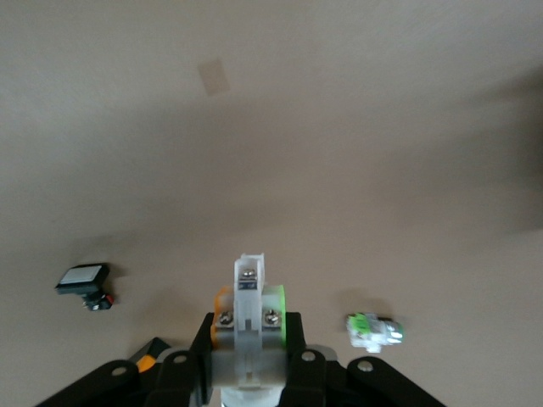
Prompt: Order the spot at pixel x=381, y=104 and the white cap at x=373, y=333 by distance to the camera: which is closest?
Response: The spot at pixel x=381, y=104.

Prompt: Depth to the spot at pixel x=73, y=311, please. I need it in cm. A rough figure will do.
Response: 43cm.

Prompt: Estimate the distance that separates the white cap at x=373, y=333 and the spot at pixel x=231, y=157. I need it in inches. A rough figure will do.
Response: 10in.

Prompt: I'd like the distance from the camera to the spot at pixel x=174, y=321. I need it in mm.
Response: 434mm.

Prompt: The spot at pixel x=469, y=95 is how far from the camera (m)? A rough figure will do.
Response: 0.31m.

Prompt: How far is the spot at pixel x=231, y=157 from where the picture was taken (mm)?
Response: 340mm.

